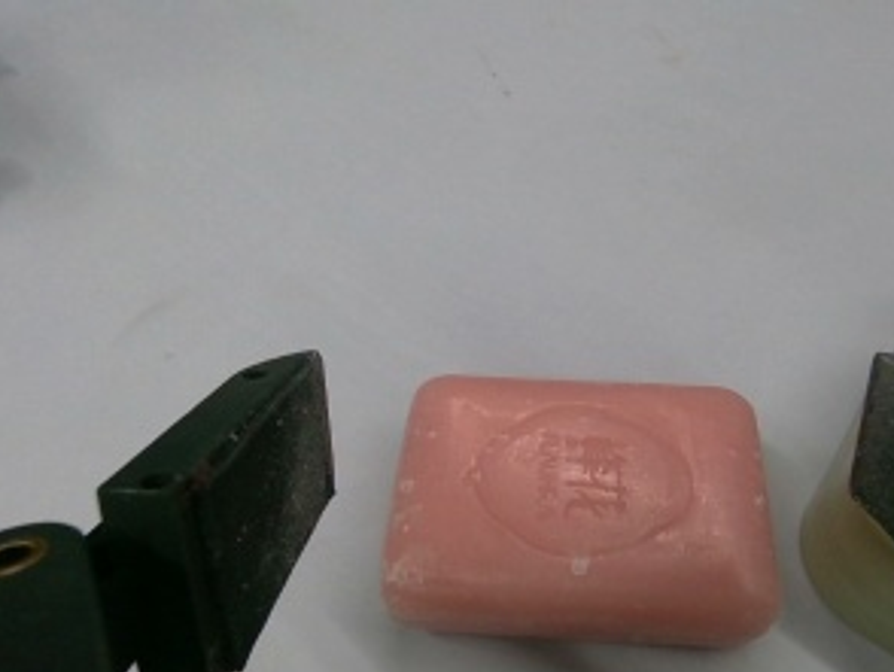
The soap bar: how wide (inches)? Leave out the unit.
2.0
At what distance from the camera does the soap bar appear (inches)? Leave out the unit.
5.0
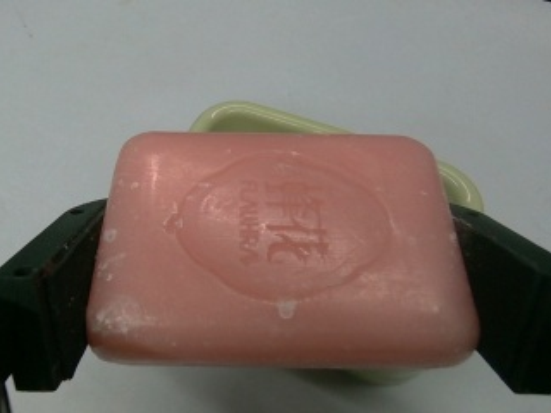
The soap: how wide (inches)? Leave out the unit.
1.9
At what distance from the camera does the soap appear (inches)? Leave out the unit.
2.8
